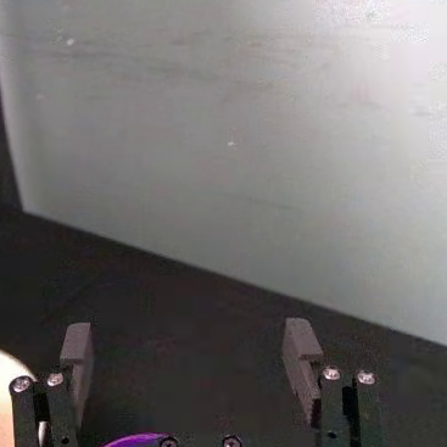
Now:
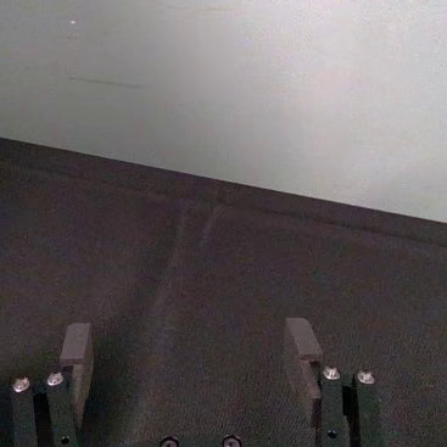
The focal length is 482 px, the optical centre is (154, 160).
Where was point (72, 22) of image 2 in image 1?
[231, 143]
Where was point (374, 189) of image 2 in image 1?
out of view
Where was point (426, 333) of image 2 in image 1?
out of view
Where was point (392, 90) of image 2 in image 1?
out of view
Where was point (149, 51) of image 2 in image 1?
[305, 176]
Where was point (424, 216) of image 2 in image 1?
out of view
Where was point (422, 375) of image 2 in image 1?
out of view
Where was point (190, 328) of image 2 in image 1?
out of view
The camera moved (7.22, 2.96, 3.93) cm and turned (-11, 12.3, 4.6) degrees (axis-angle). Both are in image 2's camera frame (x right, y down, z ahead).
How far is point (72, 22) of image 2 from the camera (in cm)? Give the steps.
Match in image 1: (231, 143)
Lens distortion: small
With the camera's turn undone = (231, 143) rotated by (11, -12.3, -4.6) degrees = (122, 47)
Parallax in x = 122 - 72 = 50 px
Pixels from centre = 122 - 154 = -32 px
Depth = (focal length * move right - pixels from centre * move ahead) / parallax = (482 * 7.22 - (-32) * 3.93) / 50 = (3480.04 - (-125.76)) / 50 = 3605.8 / 50 = 72.1 cm
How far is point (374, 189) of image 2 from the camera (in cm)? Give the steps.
Match in image 1: out of view, so can't triangulate
Depth ≈ 71.1 cm
